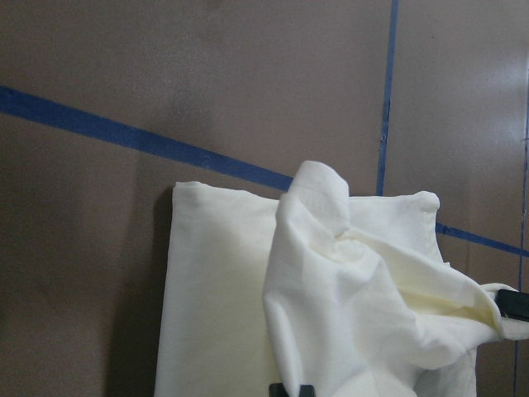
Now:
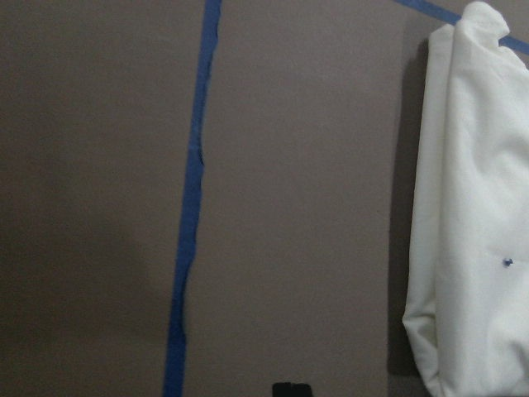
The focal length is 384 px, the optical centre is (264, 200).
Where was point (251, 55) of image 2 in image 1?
out of view
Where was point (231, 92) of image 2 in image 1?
out of view
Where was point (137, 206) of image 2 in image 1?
out of view
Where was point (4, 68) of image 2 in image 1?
out of view
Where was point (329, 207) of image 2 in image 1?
out of view
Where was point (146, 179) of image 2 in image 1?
out of view
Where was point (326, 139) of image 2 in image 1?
out of view
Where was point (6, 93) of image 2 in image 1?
out of view
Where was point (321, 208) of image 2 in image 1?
out of view
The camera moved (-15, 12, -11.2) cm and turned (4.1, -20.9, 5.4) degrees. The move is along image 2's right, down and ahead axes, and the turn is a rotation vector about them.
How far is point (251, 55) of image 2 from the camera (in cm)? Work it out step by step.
In image 1: out of view, so can't triangulate
Depth ~ 23.4 cm
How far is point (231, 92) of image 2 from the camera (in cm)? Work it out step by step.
In image 1: out of view, so can't triangulate
Depth ~ 22.7 cm
